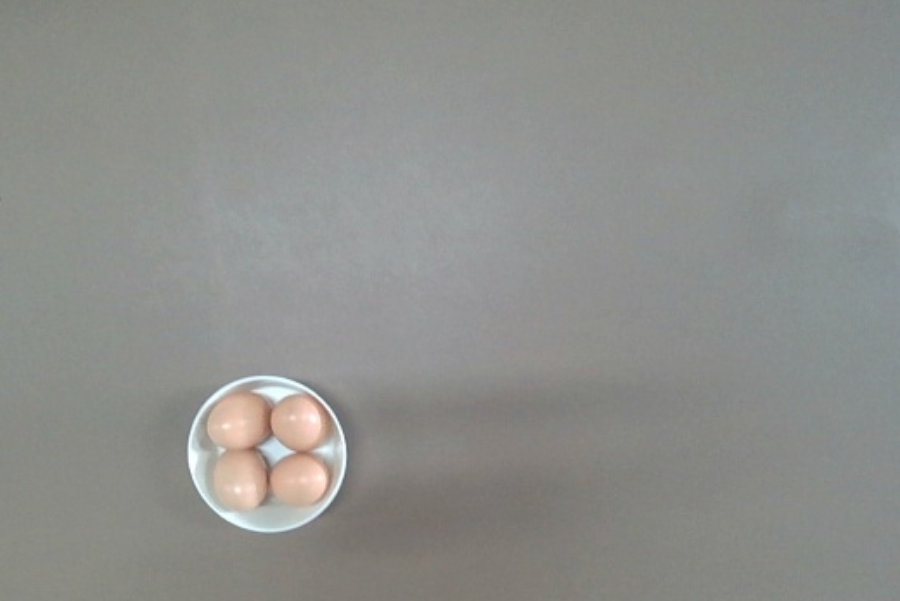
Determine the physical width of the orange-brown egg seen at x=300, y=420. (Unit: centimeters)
I'd estimate 4.2 cm.
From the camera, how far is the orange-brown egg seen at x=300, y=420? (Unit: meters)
Roughly 0.493 m.
